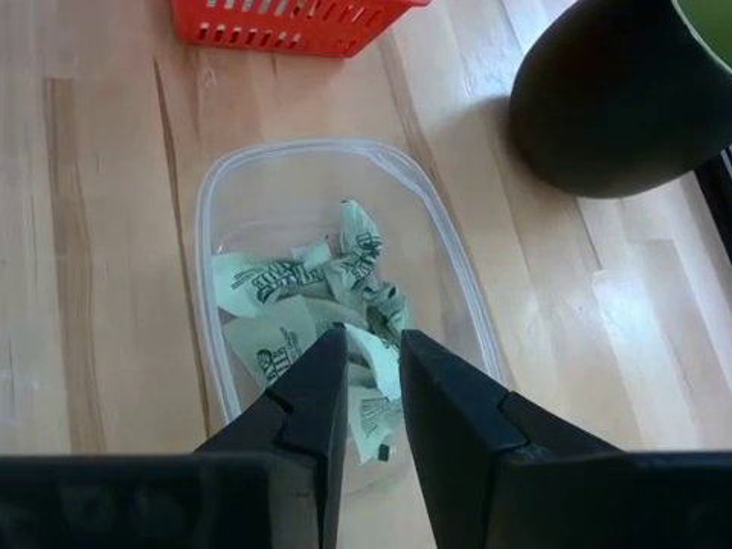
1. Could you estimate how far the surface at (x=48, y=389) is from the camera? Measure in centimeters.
Close to 15.9 cm.
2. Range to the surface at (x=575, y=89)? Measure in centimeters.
That's 23.6 cm.
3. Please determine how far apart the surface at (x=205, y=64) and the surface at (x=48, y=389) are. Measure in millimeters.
That's roughly 151 mm.
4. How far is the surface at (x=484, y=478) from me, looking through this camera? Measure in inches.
Approximately 2.5 in.
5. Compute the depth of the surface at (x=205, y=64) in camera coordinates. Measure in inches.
Around 8.7 in.
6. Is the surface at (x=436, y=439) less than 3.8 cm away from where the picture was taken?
no
